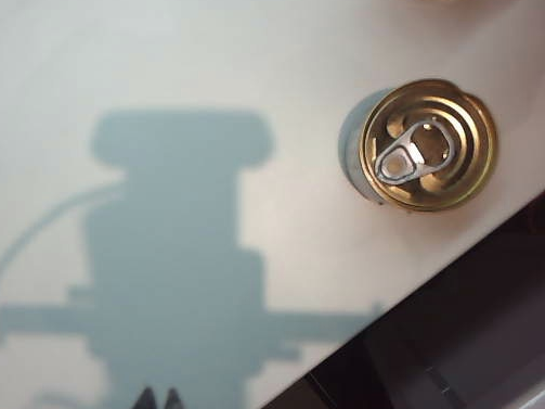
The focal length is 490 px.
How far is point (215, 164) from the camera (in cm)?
24.6
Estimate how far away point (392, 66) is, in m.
0.24
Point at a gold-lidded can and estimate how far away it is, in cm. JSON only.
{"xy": [420, 149], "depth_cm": 20.4}
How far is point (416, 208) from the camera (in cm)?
20.2
